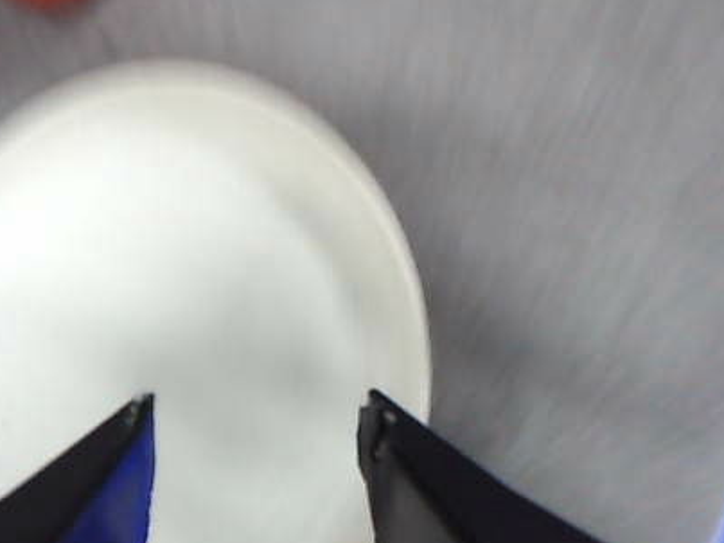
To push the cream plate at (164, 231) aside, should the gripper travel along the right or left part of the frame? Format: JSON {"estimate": "left"}
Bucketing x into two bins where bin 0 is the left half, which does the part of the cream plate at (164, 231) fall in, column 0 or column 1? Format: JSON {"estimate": "column 0"}
